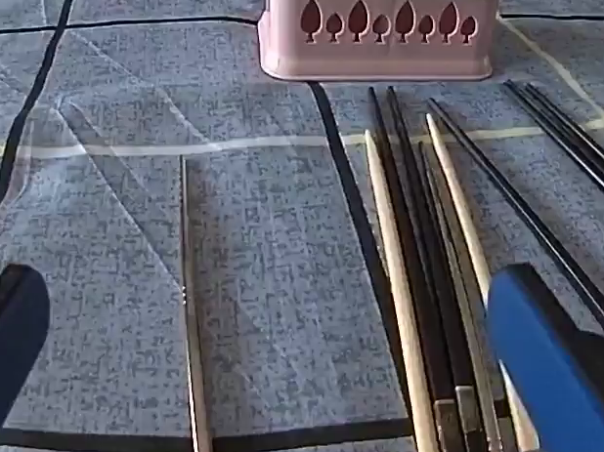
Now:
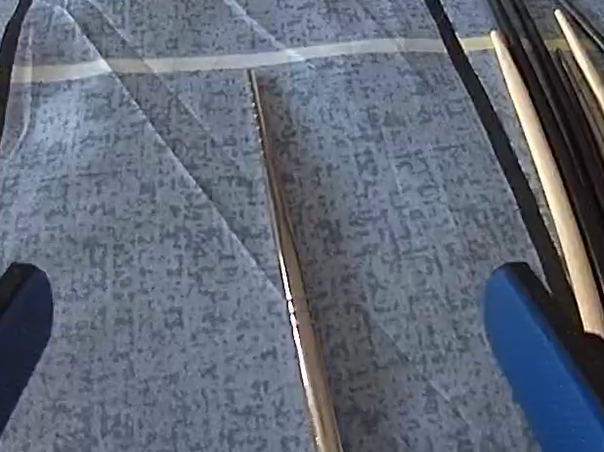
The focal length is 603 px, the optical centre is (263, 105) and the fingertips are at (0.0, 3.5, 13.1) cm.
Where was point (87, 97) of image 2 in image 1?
[68, 168]
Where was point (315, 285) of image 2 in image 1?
[203, 285]
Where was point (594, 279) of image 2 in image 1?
[410, 294]
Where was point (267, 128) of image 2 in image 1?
[187, 192]
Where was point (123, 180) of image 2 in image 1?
[86, 218]
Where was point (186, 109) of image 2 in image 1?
[134, 179]
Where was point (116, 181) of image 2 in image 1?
[82, 218]
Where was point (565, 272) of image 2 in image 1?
[388, 288]
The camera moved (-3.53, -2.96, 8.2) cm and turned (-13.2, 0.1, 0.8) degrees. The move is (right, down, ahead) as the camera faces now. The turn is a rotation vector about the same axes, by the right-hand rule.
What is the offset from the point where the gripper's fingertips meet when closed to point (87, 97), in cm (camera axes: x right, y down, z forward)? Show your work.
Match in image 1: (68, 168)
Lens distortion: too large to triangulate
Depth by eye ≈ 19.3 cm
Right of the camera ≈ -5.8 cm
Down from the camera ≈ -0.3 cm
From the fingertips = (right, down, depth) - fingertips = (-5.8, -0.3, 19.3) - (0.0, 3.5, 13.1) = (-5.8, -3.8, 6.2) cm
Would the fingertips close on that exact spot? no
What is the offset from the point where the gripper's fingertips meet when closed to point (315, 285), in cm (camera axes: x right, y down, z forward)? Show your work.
Match in image 1: (203, 285)
Lens distortion: small
With the camera's turn undone = (203, 285) rotated by (13.2, -0.1, -0.8) degrees = (206, 142)
Parallax in y = 142 - 285 = -143 px
Pixels from centre = 142 - 105 = 37 px
Depth = (focal length × move down - pixels from centre × move ahead) / parallax = (603 × (-2.96) - 37 × 8.2) / (-143) = (-1784.88 - 303.4) / (-143) = -2088.28 / (-143) = 14.6 cm
Right of the camera ≈ 1.3 cm
Down from the camera ≈ 4.5 cm
From the fingertips = (right, down, depth) - fingertips = (1.3, 4.5, 14.6) - (0.0, 3.5, 13.1) = (1.3, 1.0, 1.5) cm
Would the fingertips close on that exact spot? maybe
